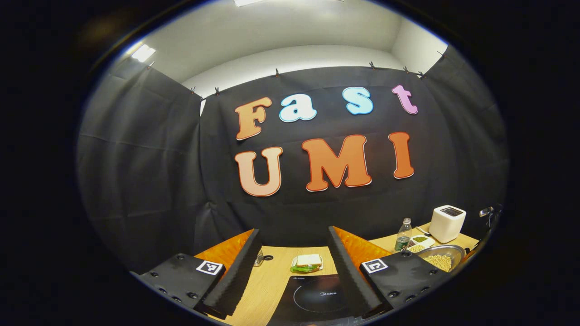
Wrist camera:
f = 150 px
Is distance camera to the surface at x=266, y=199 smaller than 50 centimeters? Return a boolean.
false
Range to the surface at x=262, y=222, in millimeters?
784
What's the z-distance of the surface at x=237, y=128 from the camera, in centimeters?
88.7
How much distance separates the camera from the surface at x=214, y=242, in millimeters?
708
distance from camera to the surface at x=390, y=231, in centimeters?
57.0
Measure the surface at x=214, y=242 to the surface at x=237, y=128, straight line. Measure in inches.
34.5
